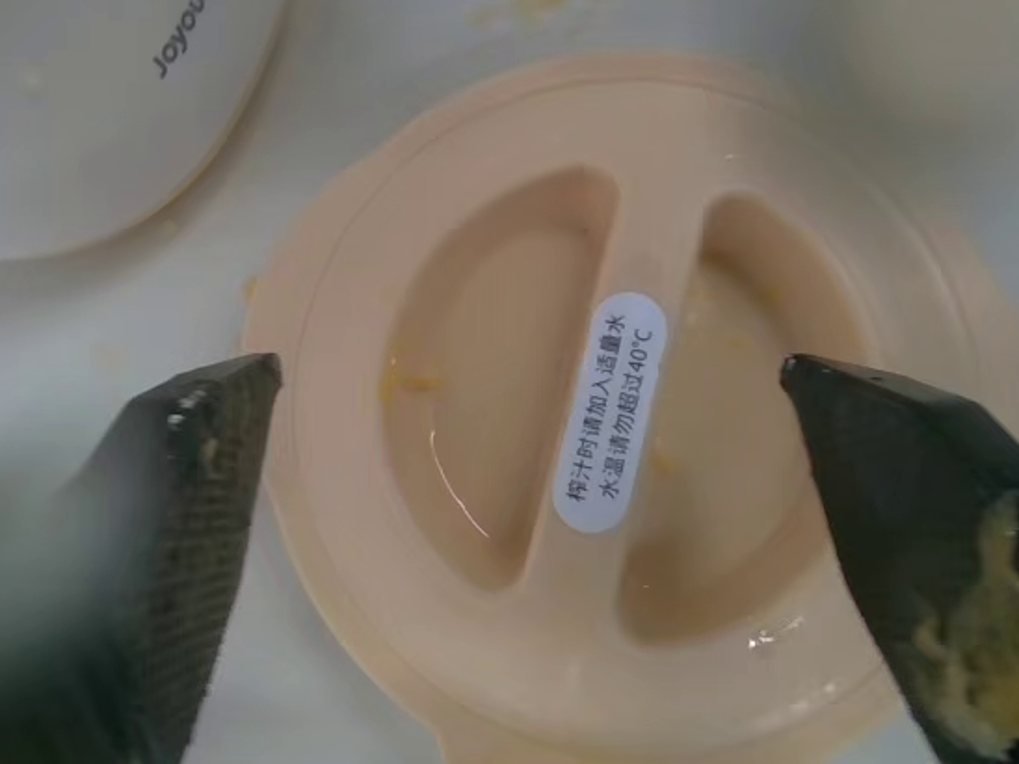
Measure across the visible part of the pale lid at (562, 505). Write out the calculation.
Physical size ≈ 12.0 cm
Edge pixels: (408, 705), (834, 156)
Size in the image = √((834 − 408)² + (705 − 156)²) = 695 px
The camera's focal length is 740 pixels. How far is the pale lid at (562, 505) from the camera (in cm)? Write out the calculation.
Distance = focal length × physical size ÷ size in the image = 740 × 12.0 ÷ 695 = 12.8 cm
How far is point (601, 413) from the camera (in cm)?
11.8
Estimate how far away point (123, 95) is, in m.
0.144
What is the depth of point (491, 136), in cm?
14.0
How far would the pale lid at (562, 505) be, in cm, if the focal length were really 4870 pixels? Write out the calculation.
Distance = focal length × physical size ÷ size in the image = 4870 × 12.0 ÷ 695 = 84.1 cm
